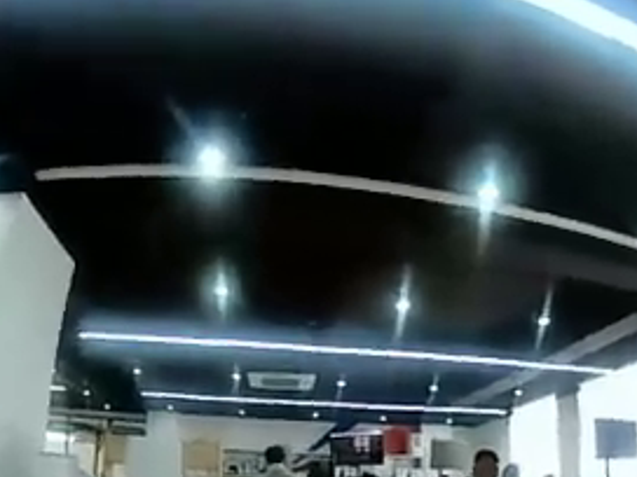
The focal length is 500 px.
the surface at column 614, row 185 or the surface at column 401, row 256 farther away	The surface at column 401, row 256
closer to camera (the surface at column 31, row 274 vs the surface at column 453, row 302)	The surface at column 31, row 274
distant one of the surface at column 303, row 305, the surface at column 385, row 386	The surface at column 385, row 386
the surface at column 387, row 370 z distance from camera	19.4 feet
line length the surface at column 303, row 305 to the surface at column 31, row 274	9.2 feet
the surface at column 401, row 256–the surface at column 614, row 185 distance	6.0 feet
the surface at column 385, row 386 to the surface at column 453, row 302 straight line	5.8 feet
